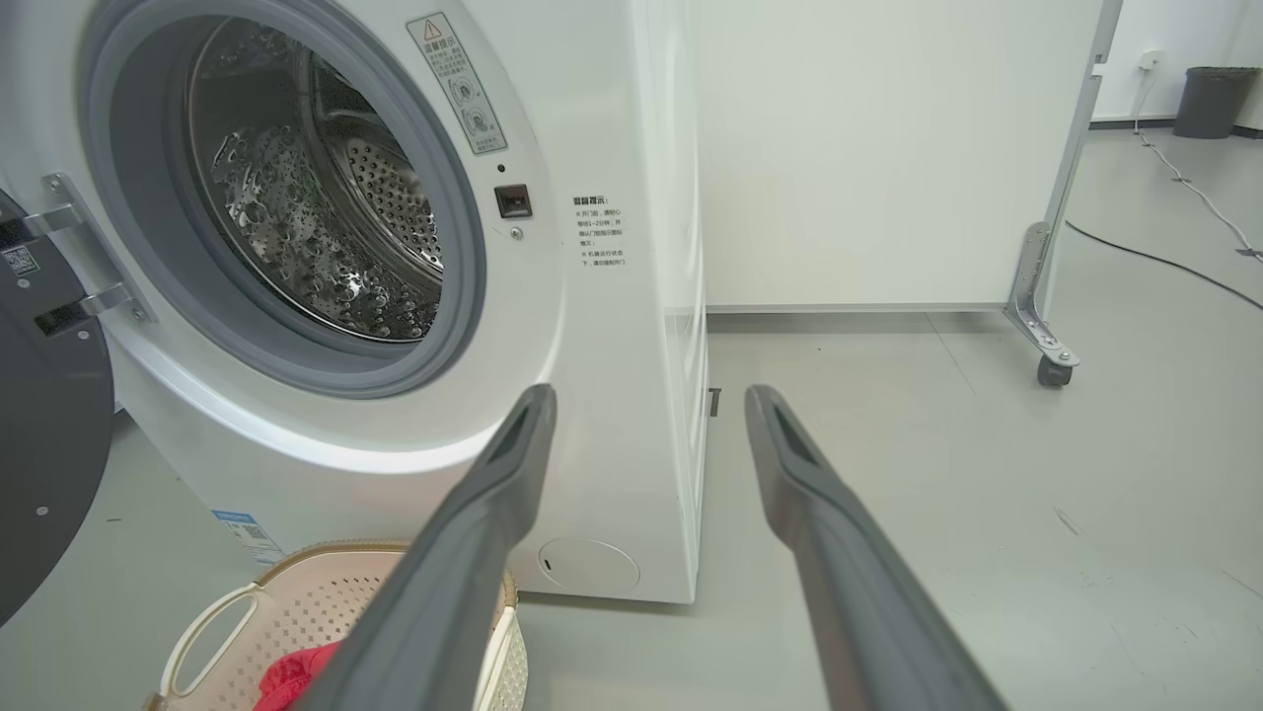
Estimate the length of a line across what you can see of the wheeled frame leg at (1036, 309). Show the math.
Real size: about 23.6 cm
Endpoints: (1023, 246), (1052, 385)
Apparent size = sqrt((1052 - 1023)^2 + (385 - 246)^2) = 142 px
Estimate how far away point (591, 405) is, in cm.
36.5
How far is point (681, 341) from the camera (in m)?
0.387
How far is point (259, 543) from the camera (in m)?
0.571
